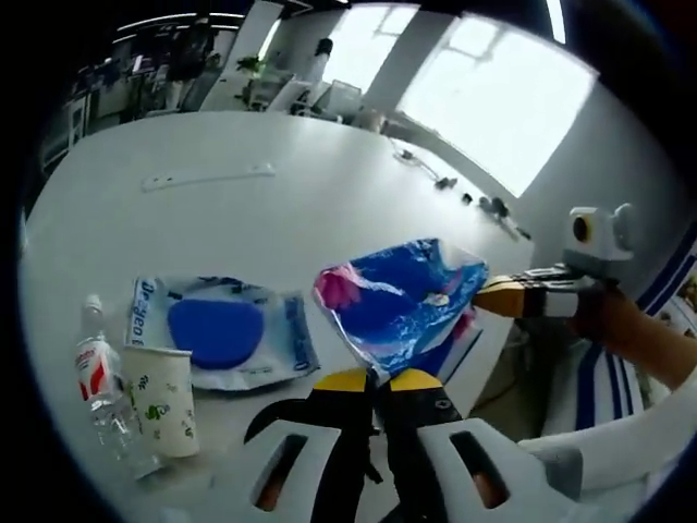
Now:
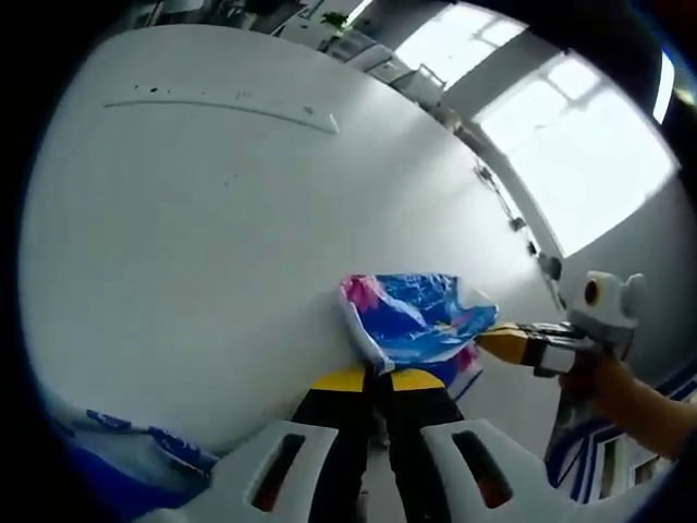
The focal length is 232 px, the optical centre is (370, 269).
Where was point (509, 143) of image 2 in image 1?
[433, 118]
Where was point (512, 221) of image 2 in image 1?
[438, 184]
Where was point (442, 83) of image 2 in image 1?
[358, 89]
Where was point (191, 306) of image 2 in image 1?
[235, 246]
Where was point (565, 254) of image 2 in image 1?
[517, 194]
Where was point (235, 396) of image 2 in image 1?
[255, 266]
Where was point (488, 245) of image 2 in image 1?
[395, 202]
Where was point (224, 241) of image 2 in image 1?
[241, 227]
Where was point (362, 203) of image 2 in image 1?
[293, 202]
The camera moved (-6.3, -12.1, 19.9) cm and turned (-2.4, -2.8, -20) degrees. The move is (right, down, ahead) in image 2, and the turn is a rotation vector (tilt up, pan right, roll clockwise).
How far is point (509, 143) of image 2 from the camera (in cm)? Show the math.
Match in image 1: (433, 118)
Lens distortion: too large to triangulate
Depth by eye ≈ 178.2 cm
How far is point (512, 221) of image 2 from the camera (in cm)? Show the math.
Match in image 1: (438, 184)
Lens distortion: too large to triangulate
Depth by eye ≈ 77.5 cm
